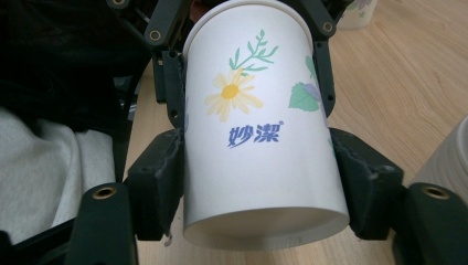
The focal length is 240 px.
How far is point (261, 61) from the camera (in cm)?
8.2
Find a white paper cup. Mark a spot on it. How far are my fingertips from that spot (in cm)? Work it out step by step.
Where the fingertips would meet: pixel (252, 146), depth ≈ 11.2 cm
White paper cup: pixel (265, 203), depth ≈ 6.3 cm
Ahead = object depth - fingertip depth = 6.3 - 11.2 = -4.9 cm
Right of the fingertips ≈ 0.0 cm
Down from the fingertips ≈ 1.2 cm
Distance = sqrt(ahead^2 + right^2 + down^2) = sqrt((-4.9)^2 + 0.0^2 + 1.2^2) = 5.0 cm
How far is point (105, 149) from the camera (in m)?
0.31
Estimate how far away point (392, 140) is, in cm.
21.8
